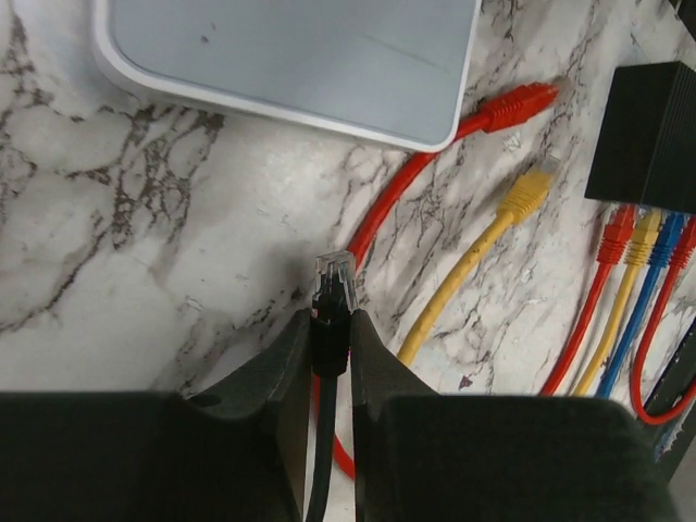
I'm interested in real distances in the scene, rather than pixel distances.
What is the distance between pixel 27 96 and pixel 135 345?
70mm

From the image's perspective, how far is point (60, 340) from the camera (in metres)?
0.115

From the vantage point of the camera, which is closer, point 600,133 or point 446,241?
point 446,241

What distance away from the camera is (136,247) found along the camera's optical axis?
0.119m

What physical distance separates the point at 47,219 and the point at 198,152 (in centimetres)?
4.2

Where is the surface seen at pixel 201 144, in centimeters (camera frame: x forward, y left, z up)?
(12.1, 4.3, 3.5)

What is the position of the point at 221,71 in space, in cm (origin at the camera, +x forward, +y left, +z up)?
(9.9, 3.1, 4.6)

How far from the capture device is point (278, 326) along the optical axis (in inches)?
5.86

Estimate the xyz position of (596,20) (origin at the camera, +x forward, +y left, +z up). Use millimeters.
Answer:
(197, -114, 115)

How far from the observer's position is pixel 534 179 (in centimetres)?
18.2

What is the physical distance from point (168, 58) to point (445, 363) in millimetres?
163

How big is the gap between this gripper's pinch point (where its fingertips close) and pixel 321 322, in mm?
17

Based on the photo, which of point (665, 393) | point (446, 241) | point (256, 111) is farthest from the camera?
point (665, 393)

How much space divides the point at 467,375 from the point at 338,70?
156mm

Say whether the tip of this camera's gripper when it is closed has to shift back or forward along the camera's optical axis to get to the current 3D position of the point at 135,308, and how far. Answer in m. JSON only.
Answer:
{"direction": "back", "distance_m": 0.026}

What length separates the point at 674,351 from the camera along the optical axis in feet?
1.132

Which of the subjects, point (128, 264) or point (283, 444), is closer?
point (283, 444)

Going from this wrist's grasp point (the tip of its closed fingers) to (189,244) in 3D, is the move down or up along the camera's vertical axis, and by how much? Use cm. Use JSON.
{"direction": "up", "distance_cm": 2.5}

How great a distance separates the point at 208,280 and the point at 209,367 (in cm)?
3.0

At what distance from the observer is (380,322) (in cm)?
17.2

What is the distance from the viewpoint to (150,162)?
116 millimetres

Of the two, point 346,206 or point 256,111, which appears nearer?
point 256,111

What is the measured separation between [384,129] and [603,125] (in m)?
0.152

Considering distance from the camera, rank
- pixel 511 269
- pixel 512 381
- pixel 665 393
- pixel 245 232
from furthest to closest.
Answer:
pixel 665 393
pixel 512 381
pixel 511 269
pixel 245 232

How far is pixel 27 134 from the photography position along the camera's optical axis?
10.1cm

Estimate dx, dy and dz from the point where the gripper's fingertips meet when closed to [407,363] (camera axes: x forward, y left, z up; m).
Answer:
(0.021, -0.029, -0.020)

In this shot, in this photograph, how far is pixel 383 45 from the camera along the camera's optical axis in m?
0.119
